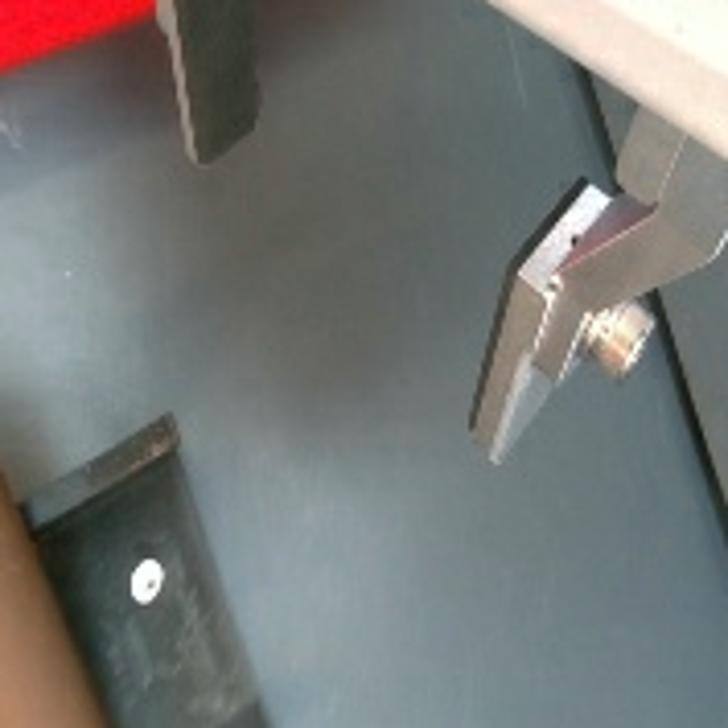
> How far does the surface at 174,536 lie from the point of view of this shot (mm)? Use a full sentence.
From where the picture was taken, the surface at 174,536 is about 218 millimetres away.
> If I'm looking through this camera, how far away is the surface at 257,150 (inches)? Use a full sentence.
From the viewpoint of this photo, the surface at 257,150 is 9.8 inches away.
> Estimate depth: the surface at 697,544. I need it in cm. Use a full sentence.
The estimated depth of the surface at 697,544 from the camera is 28.9 centimetres.
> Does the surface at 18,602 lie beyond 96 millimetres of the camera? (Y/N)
Y
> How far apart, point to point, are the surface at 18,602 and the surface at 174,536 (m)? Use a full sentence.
Going straight from the surface at 18,602 to the surface at 174,536 covers 0.077 metres.
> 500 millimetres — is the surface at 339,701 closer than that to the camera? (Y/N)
Y
